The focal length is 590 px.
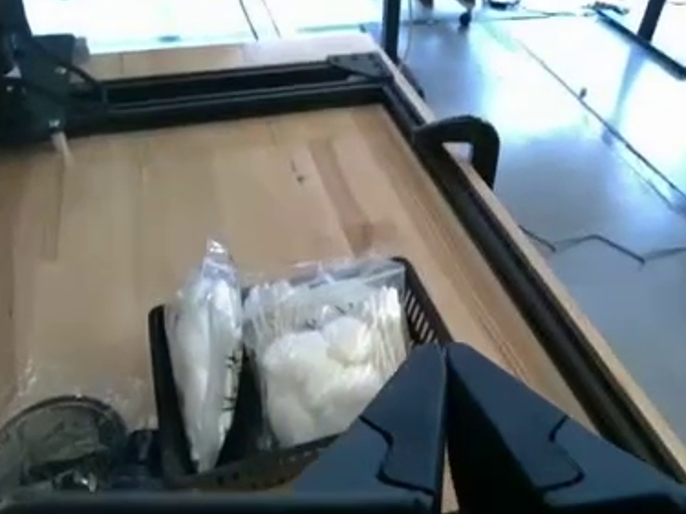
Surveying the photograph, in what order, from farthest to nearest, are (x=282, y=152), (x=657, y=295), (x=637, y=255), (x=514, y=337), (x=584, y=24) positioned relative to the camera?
1. (x=584, y=24)
2. (x=637, y=255)
3. (x=657, y=295)
4. (x=282, y=152)
5. (x=514, y=337)

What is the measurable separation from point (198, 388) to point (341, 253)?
0.19 m

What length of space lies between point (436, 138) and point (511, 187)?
4.975ft

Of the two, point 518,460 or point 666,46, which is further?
point 666,46

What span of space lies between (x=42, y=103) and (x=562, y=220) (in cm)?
160.3

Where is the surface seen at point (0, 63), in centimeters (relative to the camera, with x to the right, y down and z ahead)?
(-28.7, -16.3, 52.4)

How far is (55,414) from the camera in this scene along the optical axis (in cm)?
34.3

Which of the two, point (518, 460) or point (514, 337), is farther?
point (514, 337)

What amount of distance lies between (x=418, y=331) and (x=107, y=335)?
0.20 meters

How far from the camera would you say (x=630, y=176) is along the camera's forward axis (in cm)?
201.9

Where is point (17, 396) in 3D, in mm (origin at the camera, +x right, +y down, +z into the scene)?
(-188, 81, 360)

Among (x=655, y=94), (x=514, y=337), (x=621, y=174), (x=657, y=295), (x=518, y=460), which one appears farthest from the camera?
(x=655, y=94)

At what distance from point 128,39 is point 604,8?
2.45m

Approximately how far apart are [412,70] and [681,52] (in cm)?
139.2

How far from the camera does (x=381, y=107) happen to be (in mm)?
628

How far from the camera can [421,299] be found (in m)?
0.34

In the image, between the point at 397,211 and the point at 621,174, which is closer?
the point at 397,211

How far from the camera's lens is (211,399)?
286 mm

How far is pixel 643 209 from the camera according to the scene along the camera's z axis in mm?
1873

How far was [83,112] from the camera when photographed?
1.874 ft

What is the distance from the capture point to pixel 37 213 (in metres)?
0.49

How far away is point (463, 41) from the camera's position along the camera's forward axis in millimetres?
2865

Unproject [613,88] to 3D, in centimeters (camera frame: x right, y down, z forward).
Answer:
(120.0, -74.5, 253.1)
